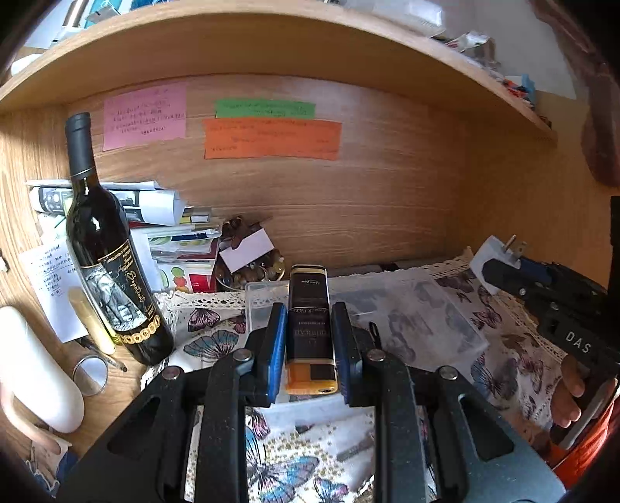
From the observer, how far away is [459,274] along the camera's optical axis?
43.6cm

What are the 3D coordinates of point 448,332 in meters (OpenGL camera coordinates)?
(0.217, -0.129, -0.312)

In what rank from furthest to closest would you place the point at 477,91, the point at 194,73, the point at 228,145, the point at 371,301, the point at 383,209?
1. the point at 383,209
2. the point at 371,301
3. the point at 228,145
4. the point at 194,73
5. the point at 477,91

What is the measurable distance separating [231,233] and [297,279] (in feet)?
0.72

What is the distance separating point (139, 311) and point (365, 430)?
26.5 cm

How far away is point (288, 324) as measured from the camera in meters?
0.11

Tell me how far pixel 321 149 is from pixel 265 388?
34.7 centimetres

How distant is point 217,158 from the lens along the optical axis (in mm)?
313

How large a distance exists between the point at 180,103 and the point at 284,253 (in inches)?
12.05

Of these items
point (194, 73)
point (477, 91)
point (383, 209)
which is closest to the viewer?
point (477, 91)

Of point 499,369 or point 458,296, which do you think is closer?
point 499,369

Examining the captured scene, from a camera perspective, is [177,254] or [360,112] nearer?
[177,254]

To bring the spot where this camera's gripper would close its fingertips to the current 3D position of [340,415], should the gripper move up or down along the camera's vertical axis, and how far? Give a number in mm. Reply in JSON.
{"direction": "down", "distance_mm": 138}

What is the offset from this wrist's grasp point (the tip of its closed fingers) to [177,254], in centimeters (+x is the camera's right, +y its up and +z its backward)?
(-15.5, 3.0, -11.7)

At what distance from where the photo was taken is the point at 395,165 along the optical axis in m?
0.39

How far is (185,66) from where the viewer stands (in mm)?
180

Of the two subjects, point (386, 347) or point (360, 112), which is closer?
point (386, 347)

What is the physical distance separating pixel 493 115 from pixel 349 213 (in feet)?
1.02

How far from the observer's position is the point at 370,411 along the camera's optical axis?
0.677ft

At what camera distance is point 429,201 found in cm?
45.4

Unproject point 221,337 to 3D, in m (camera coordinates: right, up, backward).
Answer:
(-0.113, -0.110, -0.272)

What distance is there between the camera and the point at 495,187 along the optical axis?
14.13 inches

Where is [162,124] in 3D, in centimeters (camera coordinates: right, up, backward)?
(-21.3, 18.1, -25.8)

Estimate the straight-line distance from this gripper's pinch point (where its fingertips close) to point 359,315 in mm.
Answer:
231

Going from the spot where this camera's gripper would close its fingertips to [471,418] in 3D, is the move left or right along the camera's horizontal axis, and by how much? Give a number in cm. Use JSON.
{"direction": "right", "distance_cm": 4.9}

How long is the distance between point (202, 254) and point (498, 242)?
12.07 inches

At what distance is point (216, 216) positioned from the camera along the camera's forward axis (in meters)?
0.36
